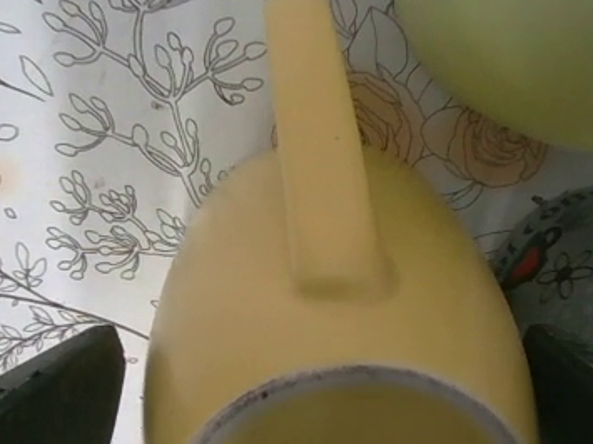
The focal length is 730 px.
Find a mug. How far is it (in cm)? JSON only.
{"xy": [344, 426], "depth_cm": 10.2}
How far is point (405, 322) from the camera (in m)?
0.106
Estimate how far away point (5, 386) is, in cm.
10.5
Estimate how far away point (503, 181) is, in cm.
19.7
